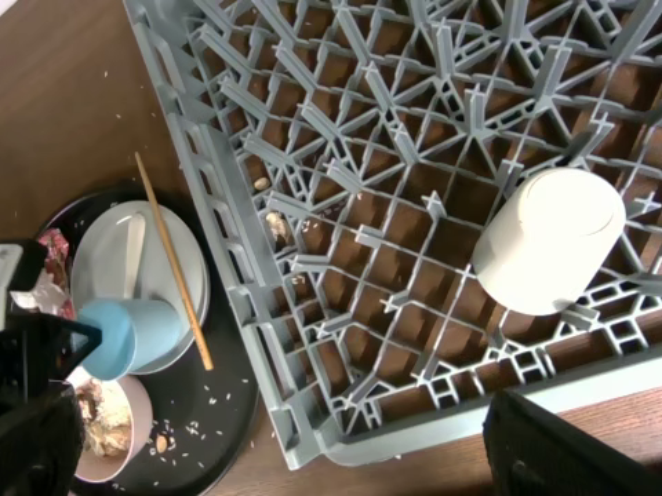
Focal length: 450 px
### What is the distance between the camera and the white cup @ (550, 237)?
Looks like 25.5 cm.

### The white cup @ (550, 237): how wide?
I'd say 6.6 cm.

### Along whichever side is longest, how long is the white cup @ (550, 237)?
10.3 cm, roughly.

